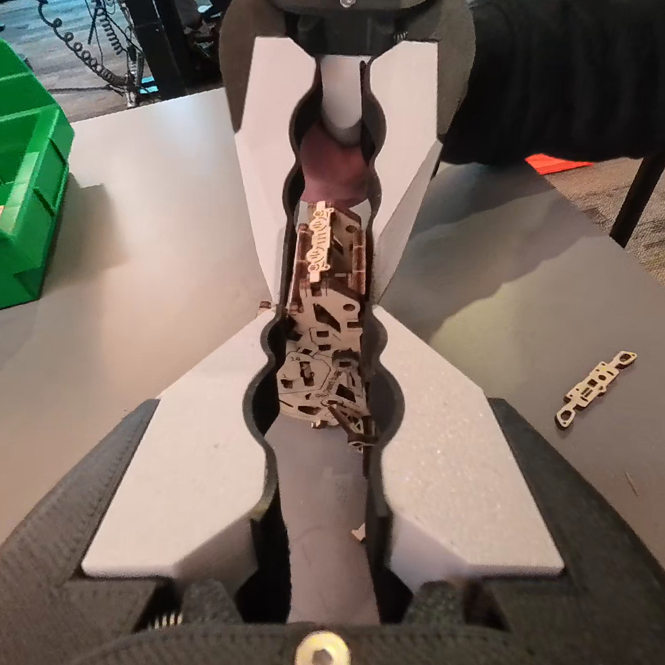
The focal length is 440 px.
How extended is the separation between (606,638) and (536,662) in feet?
0.041

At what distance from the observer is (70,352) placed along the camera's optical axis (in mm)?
260

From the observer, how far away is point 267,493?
0.235ft

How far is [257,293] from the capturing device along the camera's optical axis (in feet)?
0.907

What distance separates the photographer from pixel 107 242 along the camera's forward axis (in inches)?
13.12

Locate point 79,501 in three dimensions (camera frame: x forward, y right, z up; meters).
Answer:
(0.070, -0.041, -0.028)

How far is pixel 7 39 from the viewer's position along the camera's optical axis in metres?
3.594

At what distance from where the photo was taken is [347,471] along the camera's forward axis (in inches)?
7.56

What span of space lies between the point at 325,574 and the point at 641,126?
12.49 inches

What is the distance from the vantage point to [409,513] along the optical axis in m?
0.068

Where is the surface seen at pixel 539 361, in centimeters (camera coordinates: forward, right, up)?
(21.9, 10.2, -1.5)

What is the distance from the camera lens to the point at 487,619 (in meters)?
0.059

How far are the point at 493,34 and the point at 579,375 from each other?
194 millimetres

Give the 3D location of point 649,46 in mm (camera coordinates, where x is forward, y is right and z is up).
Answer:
(267, 182, 163)

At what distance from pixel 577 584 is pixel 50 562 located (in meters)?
0.074

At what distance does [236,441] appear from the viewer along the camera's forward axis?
82mm
